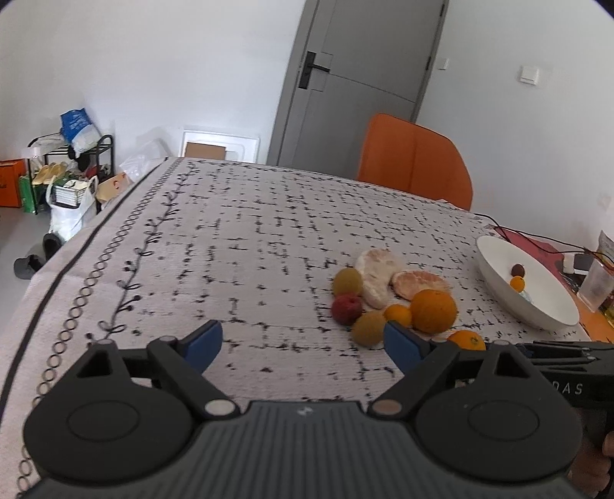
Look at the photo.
Hey, the place where the small orange fruit located at 397,312 is: how would the red fruit located at 346,309 have to move to get there, in the camera's left/right, up/down and forward/back?
4.3 cm to the right, then 0.5 cm down, then 0.5 cm forward

Is the red fruit located at 346,309 too wide to fit between gripper fingers opened all the way to 6 cm? Yes or no?
no

With respect to the small orange fruit located at 397,312, what is the relative position of the yellow-green round fruit located at 348,279 along the camera's left/right, up/down and forward/back axes?
3.8 cm to the left, then 2.6 cm up, then 1.9 cm forward

